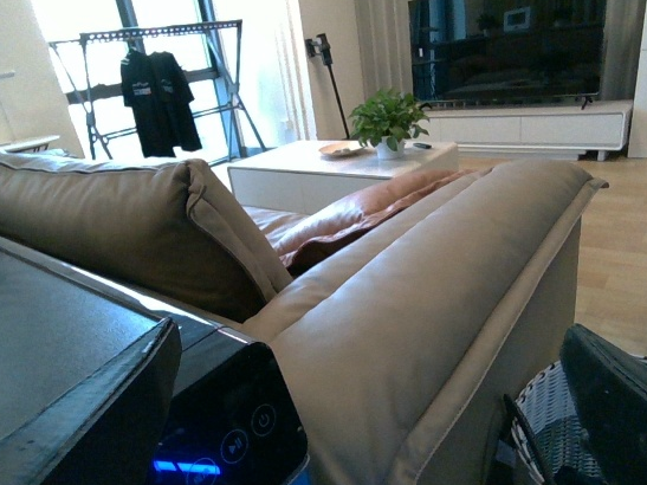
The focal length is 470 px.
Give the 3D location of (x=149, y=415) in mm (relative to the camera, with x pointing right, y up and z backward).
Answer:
(-32, -32, -85)

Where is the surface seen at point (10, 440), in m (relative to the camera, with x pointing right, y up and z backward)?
(-0.043, -0.027, -0.064)

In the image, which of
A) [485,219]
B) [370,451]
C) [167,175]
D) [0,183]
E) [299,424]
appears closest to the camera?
[299,424]

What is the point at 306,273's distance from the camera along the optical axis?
0.721 metres

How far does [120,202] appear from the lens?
67.8 centimetres

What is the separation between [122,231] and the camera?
0.677 m

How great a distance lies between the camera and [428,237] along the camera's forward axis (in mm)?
718

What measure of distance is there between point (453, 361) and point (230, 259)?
0.333 m

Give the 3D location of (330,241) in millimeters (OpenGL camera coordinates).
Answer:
(16, 1, -1041)

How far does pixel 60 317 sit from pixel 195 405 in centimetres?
18.1

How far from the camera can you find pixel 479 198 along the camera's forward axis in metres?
0.862

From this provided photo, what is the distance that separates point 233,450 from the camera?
261 mm

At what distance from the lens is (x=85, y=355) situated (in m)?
0.300

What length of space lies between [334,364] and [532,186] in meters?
0.661

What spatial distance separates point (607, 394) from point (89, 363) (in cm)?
28.8

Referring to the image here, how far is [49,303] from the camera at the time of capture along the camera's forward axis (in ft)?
1.266

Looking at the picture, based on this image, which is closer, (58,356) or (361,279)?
(58,356)

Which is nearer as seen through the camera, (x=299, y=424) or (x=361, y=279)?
(x=299, y=424)

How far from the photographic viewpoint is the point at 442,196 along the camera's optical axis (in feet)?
3.281

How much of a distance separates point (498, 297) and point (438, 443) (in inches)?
10.78

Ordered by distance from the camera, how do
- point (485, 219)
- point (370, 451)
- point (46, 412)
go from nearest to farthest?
point (46, 412), point (370, 451), point (485, 219)

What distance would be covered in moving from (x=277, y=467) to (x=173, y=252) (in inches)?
17.17

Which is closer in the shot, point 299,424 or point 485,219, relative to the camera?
point 299,424
